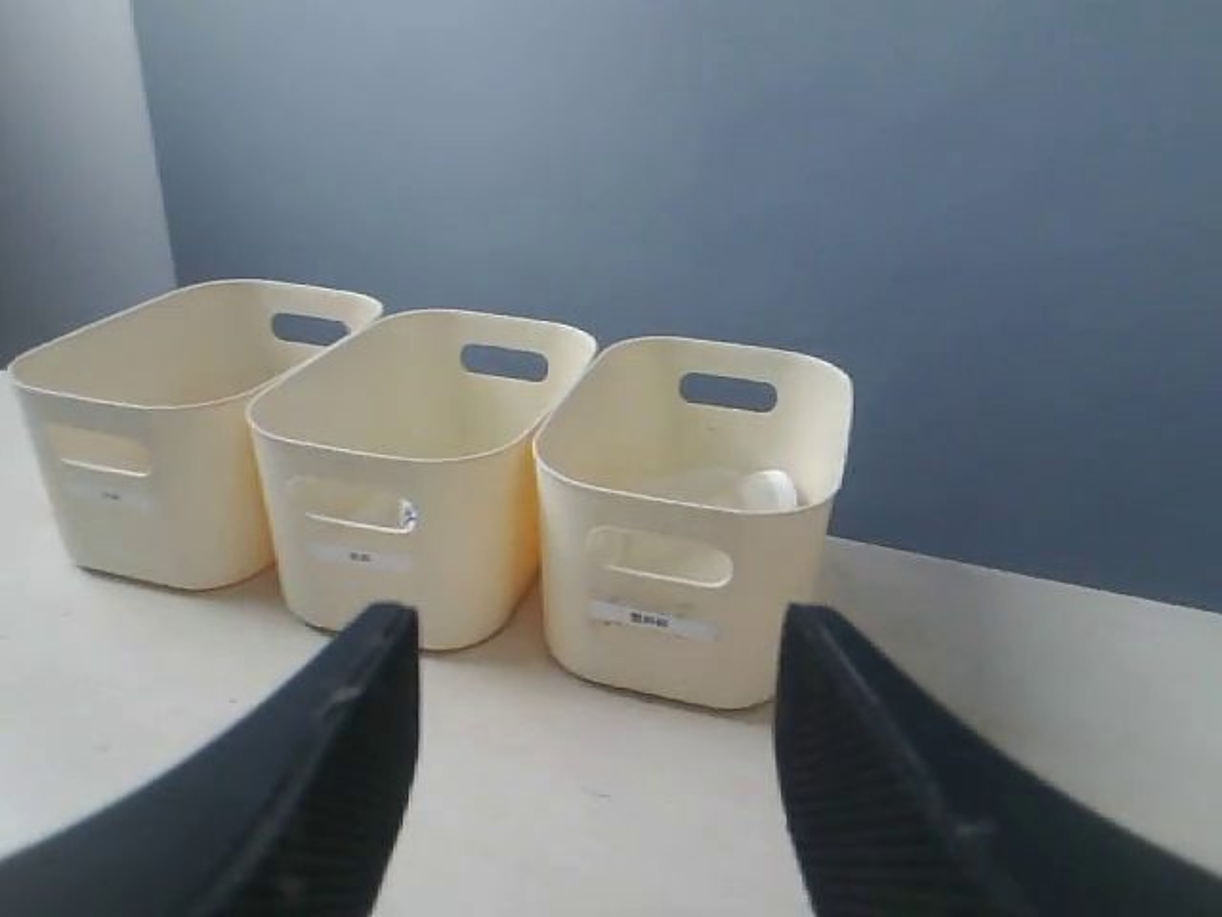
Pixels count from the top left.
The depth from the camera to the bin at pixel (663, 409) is 727 millimetres.
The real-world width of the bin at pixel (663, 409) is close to 156 millimetres.
